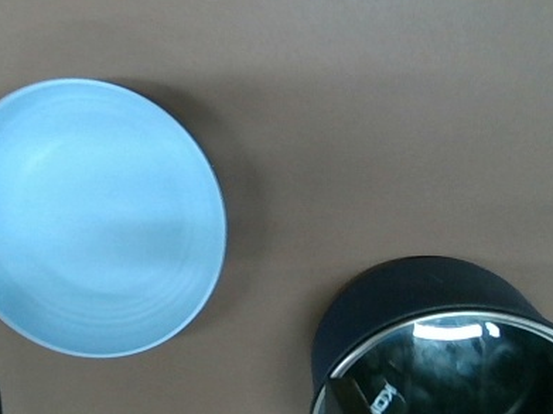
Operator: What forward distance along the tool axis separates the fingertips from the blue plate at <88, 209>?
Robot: roughly 9 inches
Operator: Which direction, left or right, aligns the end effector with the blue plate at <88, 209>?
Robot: left
